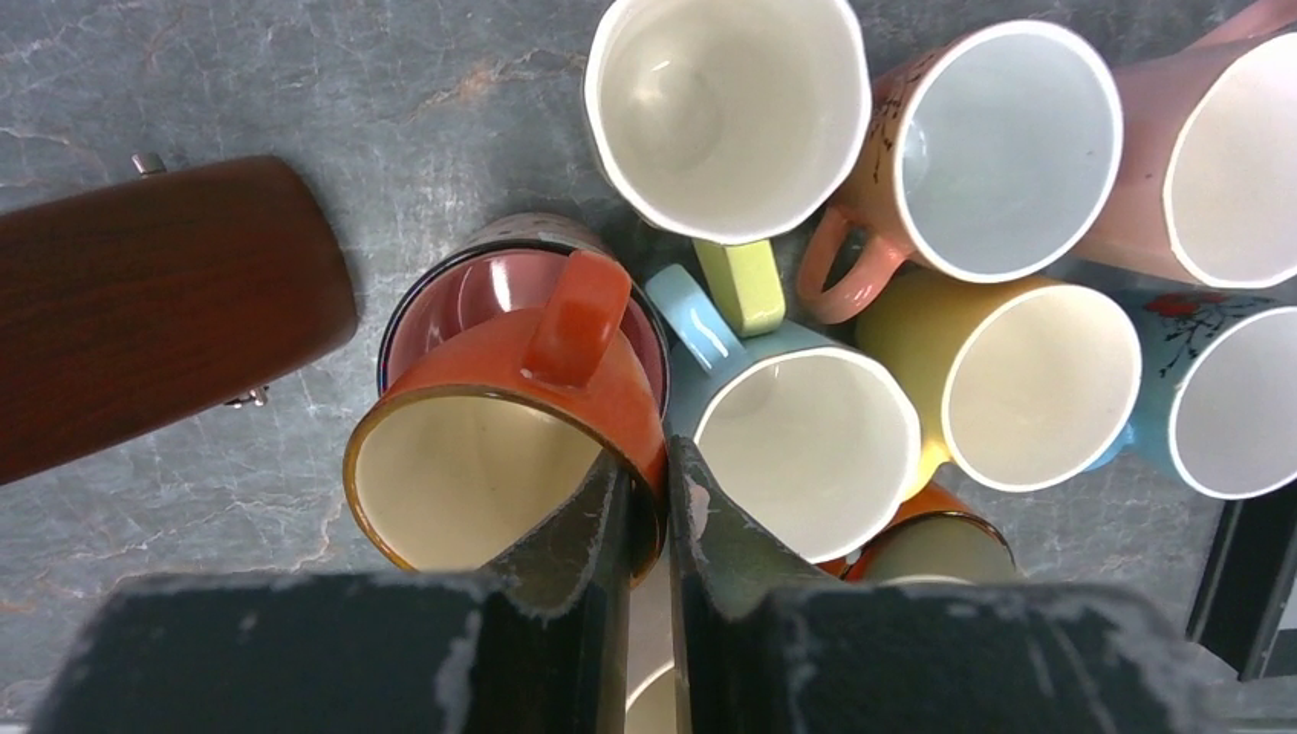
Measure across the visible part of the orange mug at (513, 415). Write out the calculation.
Actual size ≈ 5.5 cm
Edges: (366, 415), (658, 415)
Size in pixels = 658 − 366 = 292 px
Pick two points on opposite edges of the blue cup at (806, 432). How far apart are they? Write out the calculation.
Actual size ≈ 11.6 cm
Edges: (649, 295), (895, 509)
Size in pixels = √((895 − 649)² + (509 − 295)²) = 326 px
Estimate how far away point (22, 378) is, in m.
0.149
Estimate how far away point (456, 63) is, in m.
0.274
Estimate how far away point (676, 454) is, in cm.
12.8
